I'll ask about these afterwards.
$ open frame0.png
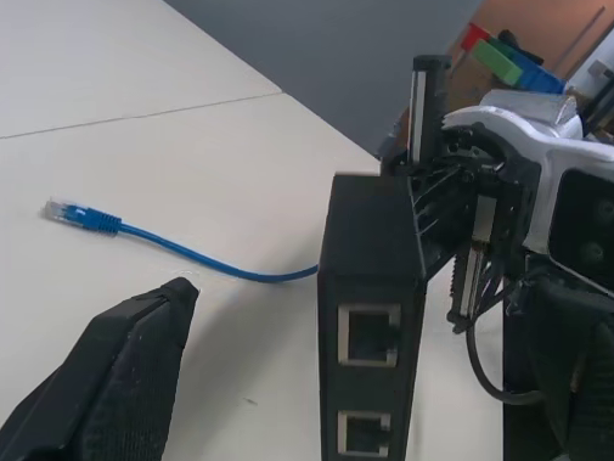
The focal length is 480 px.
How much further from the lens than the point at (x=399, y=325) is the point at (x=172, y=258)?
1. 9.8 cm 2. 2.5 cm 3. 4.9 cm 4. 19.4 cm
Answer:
4
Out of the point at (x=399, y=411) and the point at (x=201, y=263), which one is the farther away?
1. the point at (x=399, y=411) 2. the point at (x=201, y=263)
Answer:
2
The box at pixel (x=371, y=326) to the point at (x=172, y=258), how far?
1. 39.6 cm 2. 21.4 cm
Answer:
2
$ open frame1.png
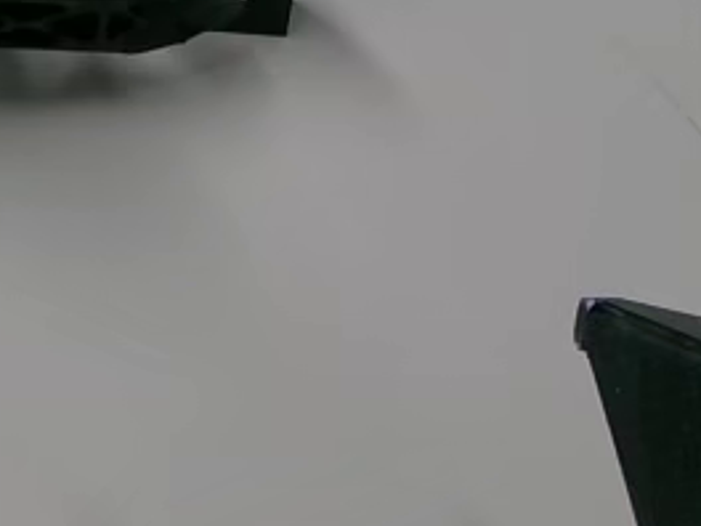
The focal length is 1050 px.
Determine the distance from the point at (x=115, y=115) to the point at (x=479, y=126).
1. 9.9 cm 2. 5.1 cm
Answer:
1
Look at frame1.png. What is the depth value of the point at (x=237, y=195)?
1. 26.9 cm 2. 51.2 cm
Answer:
1
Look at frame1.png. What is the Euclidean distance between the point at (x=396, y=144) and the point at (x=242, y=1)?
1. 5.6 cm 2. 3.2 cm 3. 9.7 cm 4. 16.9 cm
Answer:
1
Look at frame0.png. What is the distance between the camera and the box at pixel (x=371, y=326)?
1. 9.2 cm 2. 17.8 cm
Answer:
1
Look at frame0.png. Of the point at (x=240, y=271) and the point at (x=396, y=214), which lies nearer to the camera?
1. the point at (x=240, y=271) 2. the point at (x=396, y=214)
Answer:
2
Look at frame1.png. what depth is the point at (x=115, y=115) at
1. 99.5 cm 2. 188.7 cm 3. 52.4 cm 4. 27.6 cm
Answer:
4
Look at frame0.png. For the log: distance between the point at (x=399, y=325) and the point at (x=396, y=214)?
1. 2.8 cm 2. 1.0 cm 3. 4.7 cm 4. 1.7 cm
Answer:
1
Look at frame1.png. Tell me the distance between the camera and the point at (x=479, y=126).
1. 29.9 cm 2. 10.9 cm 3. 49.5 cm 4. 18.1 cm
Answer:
1
